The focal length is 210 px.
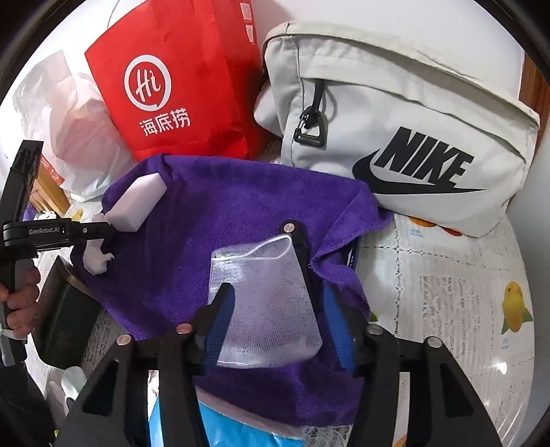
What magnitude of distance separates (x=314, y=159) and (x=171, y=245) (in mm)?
177

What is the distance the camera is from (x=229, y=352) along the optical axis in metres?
0.13

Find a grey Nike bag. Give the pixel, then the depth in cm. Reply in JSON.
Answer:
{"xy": [395, 120], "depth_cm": 13.5}

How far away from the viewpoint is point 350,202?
187 mm

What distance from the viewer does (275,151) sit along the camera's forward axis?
297 millimetres

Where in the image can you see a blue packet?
[223, 430]

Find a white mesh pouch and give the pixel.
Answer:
(264,303)

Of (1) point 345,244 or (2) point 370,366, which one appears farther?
(1) point 345,244

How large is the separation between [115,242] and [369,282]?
11.68 inches

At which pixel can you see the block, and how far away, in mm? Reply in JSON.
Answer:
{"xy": [137, 203], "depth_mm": 211}

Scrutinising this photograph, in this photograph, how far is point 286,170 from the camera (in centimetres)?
21.4

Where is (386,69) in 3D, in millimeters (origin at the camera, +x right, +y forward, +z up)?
(88, 117, 135)

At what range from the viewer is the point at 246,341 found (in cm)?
12.9

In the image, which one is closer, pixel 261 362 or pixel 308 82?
pixel 261 362

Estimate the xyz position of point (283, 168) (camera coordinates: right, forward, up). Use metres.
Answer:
(0.004, 0.215, 0.069)

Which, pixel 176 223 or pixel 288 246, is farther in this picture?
pixel 176 223

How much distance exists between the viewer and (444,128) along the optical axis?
121 millimetres

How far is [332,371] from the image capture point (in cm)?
10.5

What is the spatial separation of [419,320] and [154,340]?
18.8 centimetres

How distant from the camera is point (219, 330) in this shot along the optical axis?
84 millimetres

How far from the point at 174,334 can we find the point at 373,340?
0.08 metres
